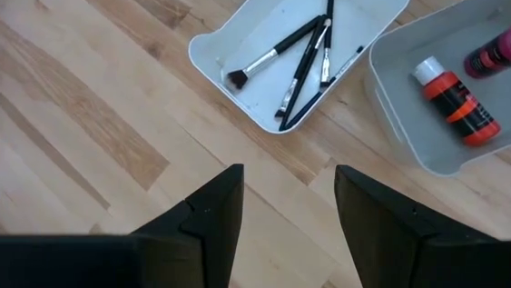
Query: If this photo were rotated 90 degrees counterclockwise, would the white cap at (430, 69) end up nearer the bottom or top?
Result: top
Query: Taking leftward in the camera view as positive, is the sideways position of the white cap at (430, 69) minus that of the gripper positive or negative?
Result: negative
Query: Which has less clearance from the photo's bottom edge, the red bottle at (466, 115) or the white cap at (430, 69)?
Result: the red bottle
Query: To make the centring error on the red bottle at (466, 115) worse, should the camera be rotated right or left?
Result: left
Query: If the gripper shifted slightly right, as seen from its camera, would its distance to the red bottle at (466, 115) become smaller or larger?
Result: smaller
